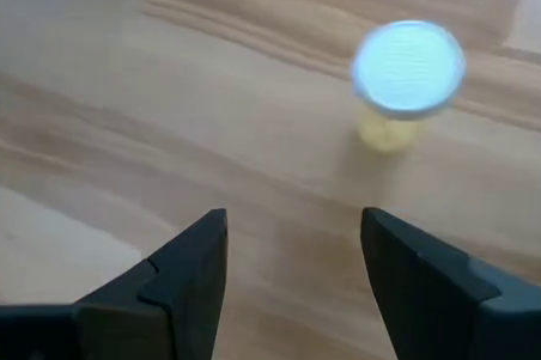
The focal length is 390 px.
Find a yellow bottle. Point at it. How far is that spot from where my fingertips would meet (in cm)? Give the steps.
Where the fingertips would meet: at (301, 221), depth ≈ 10.9 cm
Yellow bottle: at (407, 73), depth ≈ 10.1 cm
Ahead = object depth − fingertip depth = 10.1 − 10.9 = -0.8 cm
Right of the fingertips ≈ 2.7 cm
Down from the fingertips ≈ -4.0 cm
Total distance = √(ahead² + right² + down²) = √((-0.8)² + 2.7² + (-4.0)²) = 4.9 cm
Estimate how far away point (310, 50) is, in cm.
17.5
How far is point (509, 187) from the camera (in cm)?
14.8
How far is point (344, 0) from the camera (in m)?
0.177
